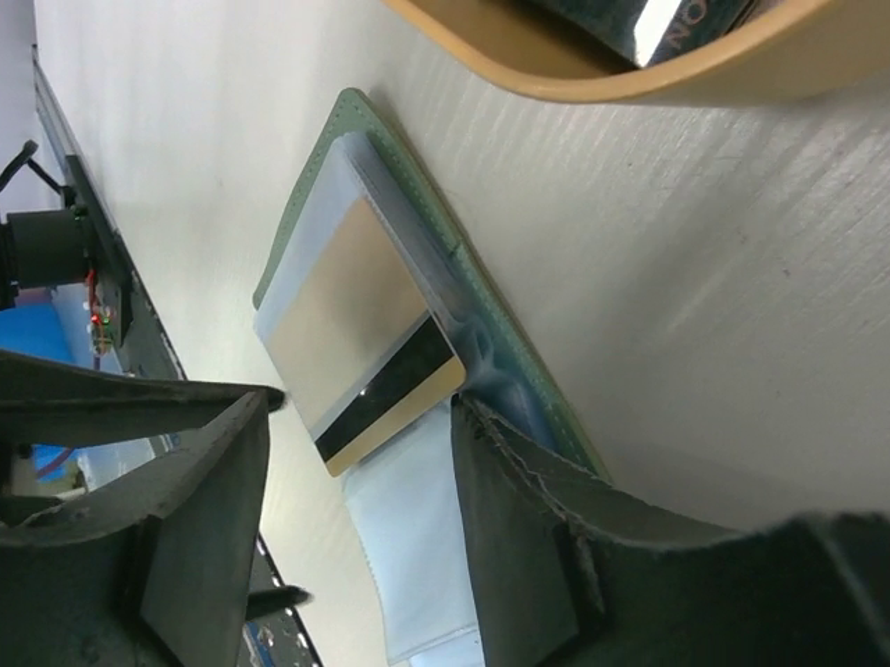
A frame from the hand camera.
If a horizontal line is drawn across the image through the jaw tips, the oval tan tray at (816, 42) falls above it.
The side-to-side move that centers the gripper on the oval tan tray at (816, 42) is 1.7in to the right.
